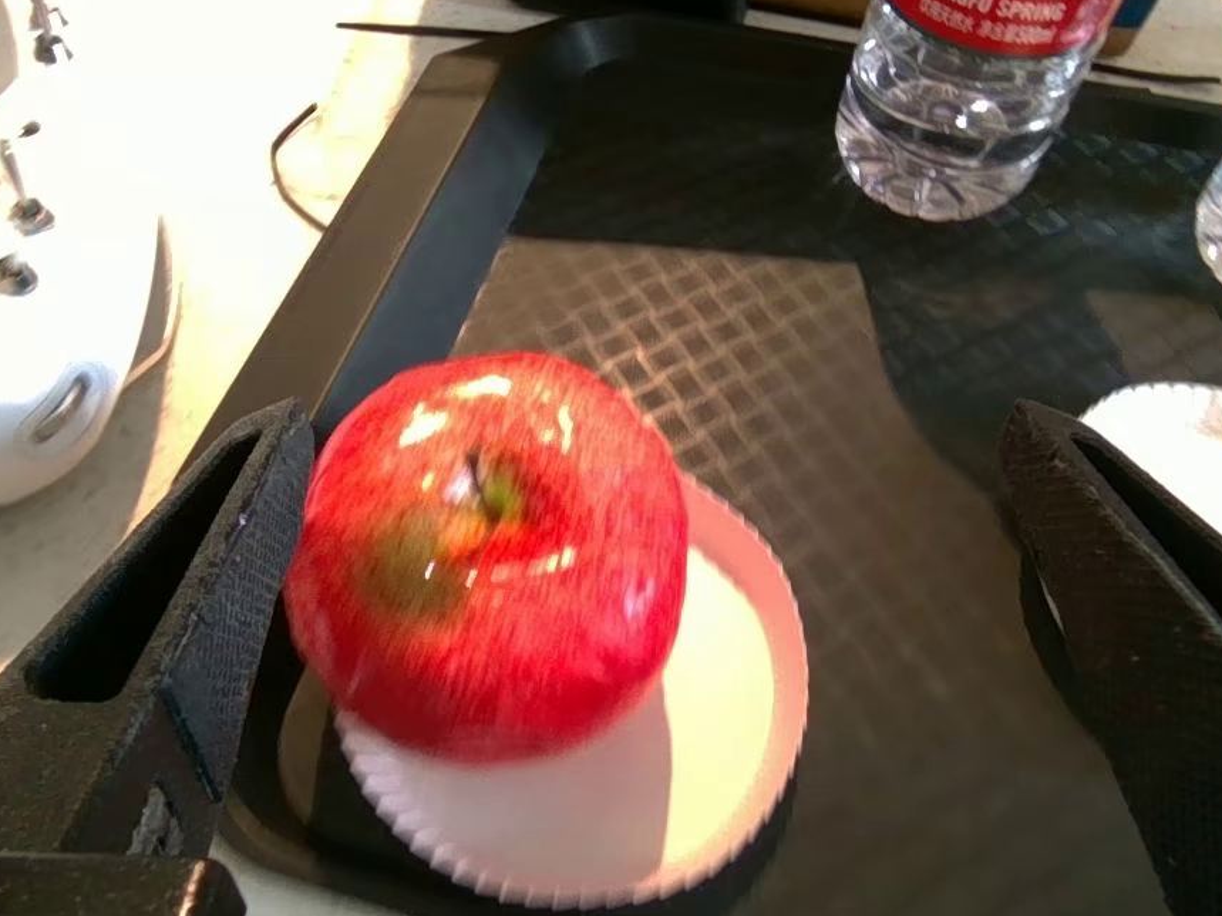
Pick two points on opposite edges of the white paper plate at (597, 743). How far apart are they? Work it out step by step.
Real span ~ 9.7 cm
Edges: (428, 861), (795, 607)
Span in the image = sqrt((795 - 428)**2 + (861 - 607)**2) = 446 px
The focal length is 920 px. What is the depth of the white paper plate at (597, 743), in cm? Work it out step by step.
Distance from the camera = focal length * real span / span in the image = 920 * 9.7 / 446 = 20.0 cm
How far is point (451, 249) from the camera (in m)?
0.282
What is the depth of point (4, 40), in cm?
27.1
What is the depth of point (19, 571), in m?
0.238
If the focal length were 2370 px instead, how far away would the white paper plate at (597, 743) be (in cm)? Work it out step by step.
Distance from the camera = focal length * real span / span in the image = 2370 * 9.7 / 446 = 51.5 cm
